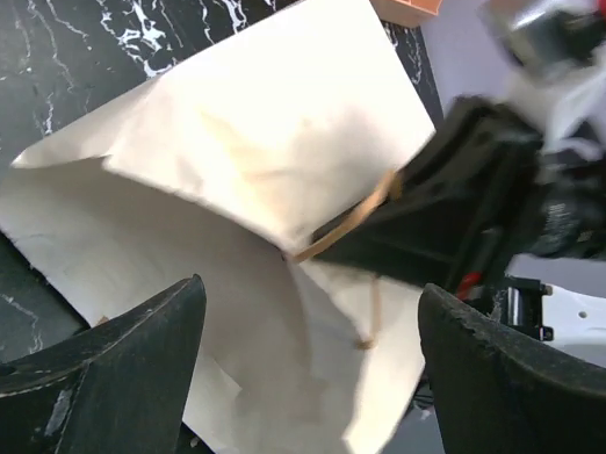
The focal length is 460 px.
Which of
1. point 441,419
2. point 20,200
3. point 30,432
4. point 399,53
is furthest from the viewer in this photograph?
point 399,53

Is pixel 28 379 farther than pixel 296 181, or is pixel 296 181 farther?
pixel 296 181

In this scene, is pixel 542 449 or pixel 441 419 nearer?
pixel 542 449

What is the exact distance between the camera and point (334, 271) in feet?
0.849

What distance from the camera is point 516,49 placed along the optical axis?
0.208 m

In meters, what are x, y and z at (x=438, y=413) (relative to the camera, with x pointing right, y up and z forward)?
(0.038, -0.052, 0.124)

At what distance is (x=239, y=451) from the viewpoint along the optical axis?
0.312m

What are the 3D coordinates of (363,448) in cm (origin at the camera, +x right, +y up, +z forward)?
(3.5, -12.7, 25.6)

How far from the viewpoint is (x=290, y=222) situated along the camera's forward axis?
0.254 meters

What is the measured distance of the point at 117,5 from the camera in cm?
35.0

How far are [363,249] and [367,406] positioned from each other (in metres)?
0.092

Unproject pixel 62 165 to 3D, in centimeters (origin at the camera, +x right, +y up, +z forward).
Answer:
(-10.7, 2.7, 20.4)

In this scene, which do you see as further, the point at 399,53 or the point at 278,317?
the point at 399,53

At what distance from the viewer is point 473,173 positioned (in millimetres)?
218

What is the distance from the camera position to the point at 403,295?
0.281 metres

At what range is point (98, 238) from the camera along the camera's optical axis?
260mm

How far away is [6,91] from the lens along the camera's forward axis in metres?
0.284

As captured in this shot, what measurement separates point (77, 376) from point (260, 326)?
0.209 metres

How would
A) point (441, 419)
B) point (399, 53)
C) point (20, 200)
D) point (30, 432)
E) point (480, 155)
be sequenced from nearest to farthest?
point (30, 432), point (441, 419), point (480, 155), point (20, 200), point (399, 53)

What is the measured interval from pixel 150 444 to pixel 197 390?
0.216 m

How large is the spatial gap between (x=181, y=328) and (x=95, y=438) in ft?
0.163

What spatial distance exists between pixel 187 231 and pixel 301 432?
0.142 metres

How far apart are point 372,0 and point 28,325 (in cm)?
52.0
